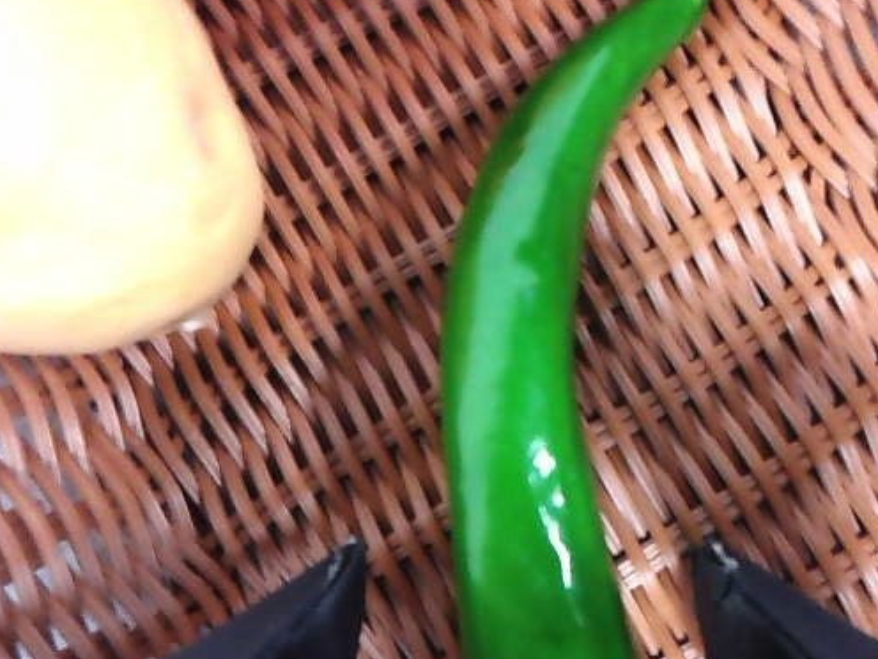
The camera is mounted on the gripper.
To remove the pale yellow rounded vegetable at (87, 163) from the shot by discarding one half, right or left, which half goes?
Left

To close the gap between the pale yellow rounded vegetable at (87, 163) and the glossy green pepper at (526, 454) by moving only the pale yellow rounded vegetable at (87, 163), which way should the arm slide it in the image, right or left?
Right

